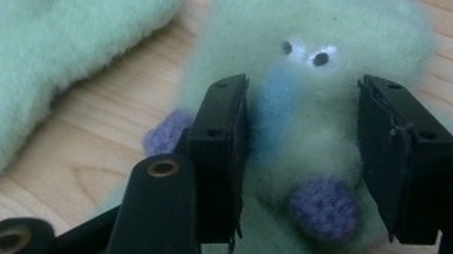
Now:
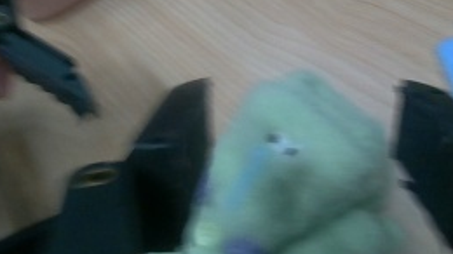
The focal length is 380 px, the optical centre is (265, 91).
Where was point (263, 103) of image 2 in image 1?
moved
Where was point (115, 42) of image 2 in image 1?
out of view
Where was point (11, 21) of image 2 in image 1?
moved
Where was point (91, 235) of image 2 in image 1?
on the gripper
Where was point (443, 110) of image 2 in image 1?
on the gripper
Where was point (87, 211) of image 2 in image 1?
on the gripper
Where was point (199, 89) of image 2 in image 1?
on the gripper
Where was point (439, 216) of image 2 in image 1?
on the gripper
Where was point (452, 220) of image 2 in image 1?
on the gripper
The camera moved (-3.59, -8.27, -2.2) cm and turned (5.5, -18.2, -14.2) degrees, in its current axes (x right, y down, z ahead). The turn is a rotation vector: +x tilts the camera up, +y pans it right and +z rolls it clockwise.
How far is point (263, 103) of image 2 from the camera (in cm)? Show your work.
In image 1: it moved, so can't triangulate
Depth by eye: about 16.9 cm
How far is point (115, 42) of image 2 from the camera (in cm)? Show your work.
In image 1: out of view, so can't triangulate
Depth by eye: about 27.8 cm
